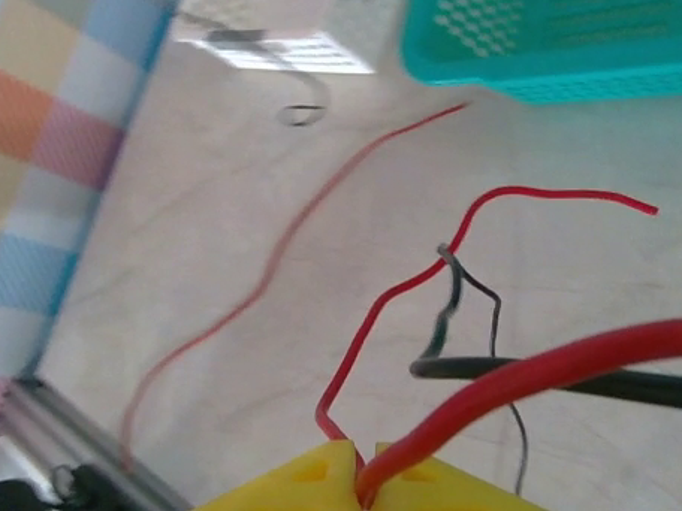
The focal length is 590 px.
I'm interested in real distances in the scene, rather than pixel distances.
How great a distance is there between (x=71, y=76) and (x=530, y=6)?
562 mm

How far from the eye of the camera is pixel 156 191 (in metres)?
0.661

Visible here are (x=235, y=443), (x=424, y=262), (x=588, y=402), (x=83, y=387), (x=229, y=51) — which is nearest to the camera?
(x=588, y=402)

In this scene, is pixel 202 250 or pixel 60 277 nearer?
pixel 202 250

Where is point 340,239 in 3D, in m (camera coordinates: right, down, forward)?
(0.000, -0.013, 0.482)

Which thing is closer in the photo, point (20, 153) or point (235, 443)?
point (235, 443)

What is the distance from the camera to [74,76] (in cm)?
72.9

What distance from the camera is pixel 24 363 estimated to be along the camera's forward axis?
29.78 inches

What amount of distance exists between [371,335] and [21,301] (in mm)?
516

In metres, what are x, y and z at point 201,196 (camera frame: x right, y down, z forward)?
(-0.144, -0.061, 0.609)

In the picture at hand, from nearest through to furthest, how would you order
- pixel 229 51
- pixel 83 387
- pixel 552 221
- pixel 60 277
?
pixel 552 221 → pixel 229 51 → pixel 83 387 → pixel 60 277

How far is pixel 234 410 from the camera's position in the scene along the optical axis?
0.503 m

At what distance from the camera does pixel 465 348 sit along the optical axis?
0.390m

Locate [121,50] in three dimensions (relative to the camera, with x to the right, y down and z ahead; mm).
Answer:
(-284, -267, 768)

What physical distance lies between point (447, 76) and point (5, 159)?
0.580 metres

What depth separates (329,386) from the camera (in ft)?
1.458

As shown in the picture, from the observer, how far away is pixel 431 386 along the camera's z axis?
15.70 inches

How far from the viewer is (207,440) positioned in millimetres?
513

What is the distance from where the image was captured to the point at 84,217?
77.5 cm

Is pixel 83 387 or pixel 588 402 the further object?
pixel 83 387

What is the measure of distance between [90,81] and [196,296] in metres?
0.359

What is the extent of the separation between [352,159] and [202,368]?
233 millimetres

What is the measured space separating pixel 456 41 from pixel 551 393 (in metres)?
0.226
